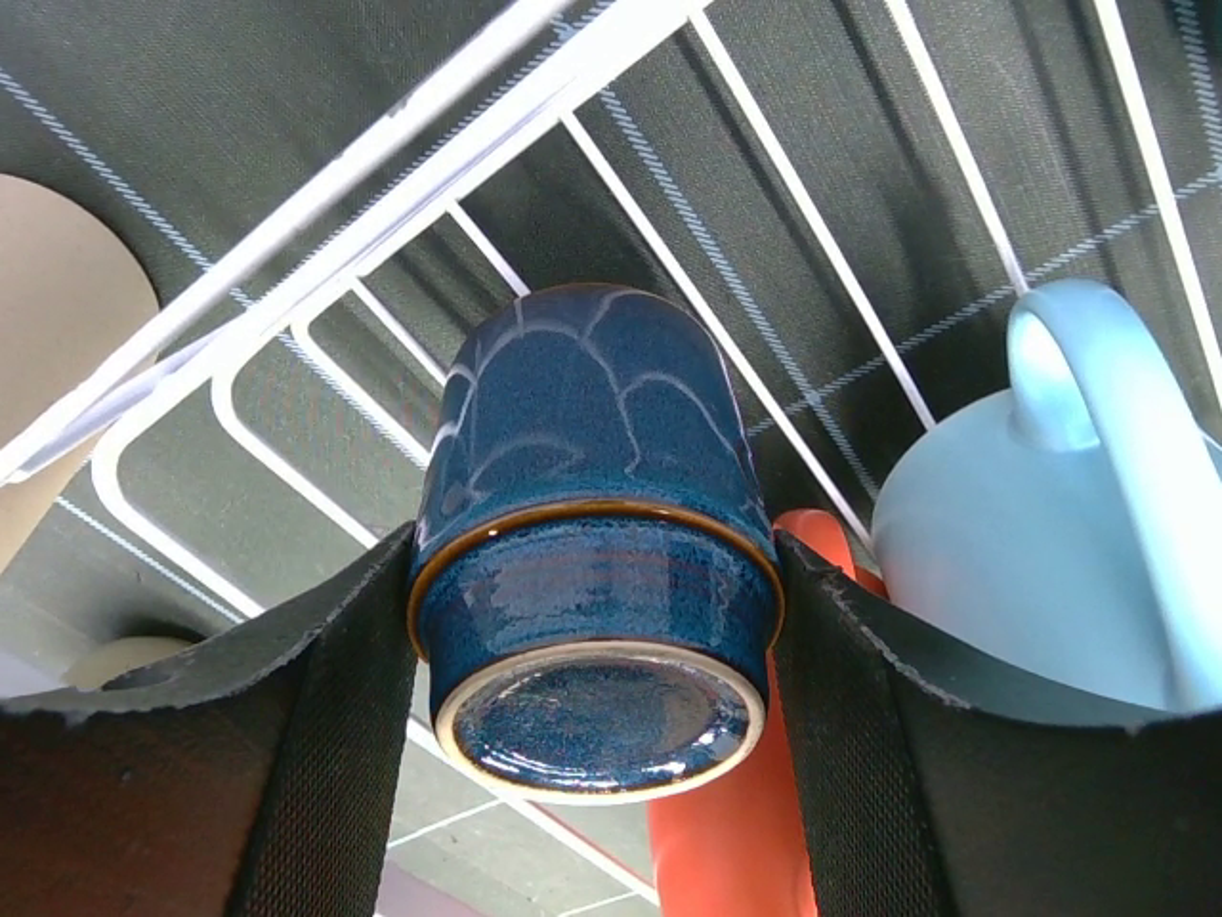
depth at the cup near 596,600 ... 10 cm
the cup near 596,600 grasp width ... 6 cm
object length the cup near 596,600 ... 9 cm
